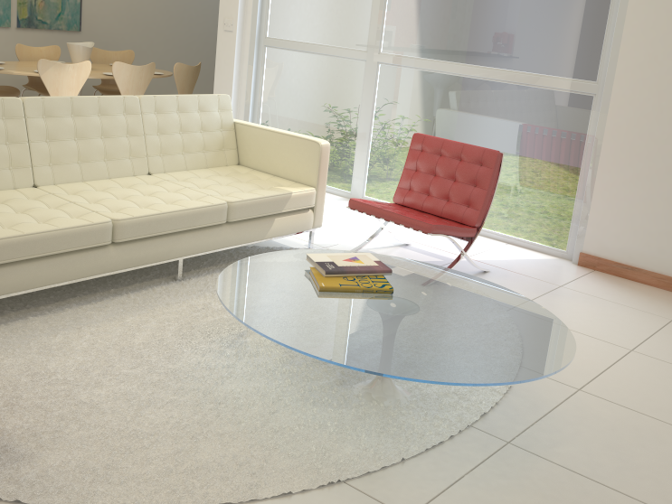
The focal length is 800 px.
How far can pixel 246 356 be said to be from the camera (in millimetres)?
3637

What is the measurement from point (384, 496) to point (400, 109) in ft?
14.0

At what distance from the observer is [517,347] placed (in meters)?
3.03

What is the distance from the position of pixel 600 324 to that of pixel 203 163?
2.69 meters

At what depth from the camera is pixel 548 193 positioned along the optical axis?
228 inches

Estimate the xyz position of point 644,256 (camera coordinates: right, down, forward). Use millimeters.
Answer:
(2066, 26, 5383)

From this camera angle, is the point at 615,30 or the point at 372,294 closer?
the point at 372,294

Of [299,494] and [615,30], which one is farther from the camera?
[615,30]

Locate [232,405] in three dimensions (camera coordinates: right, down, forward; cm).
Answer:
(-41, 60, 319)

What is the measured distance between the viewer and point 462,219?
510cm

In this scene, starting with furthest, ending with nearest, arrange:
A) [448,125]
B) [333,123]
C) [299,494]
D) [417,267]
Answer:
[333,123], [448,125], [417,267], [299,494]

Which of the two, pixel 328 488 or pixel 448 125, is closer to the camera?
pixel 328 488

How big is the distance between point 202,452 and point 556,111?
387 cm

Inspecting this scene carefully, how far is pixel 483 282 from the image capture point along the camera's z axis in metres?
3.75

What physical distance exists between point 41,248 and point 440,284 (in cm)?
184

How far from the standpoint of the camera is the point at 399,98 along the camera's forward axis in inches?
255

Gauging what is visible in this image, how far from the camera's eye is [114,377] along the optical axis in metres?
3.32

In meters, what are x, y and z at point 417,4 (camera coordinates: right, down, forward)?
(0.64, -1.95, 6.22)

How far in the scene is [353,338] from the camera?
9.66 feet

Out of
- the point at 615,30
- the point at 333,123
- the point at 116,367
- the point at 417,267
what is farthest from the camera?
the point at 333,123

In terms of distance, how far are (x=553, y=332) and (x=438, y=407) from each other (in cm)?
57

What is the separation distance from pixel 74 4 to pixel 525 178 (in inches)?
242

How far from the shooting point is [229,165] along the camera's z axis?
18.1 ft
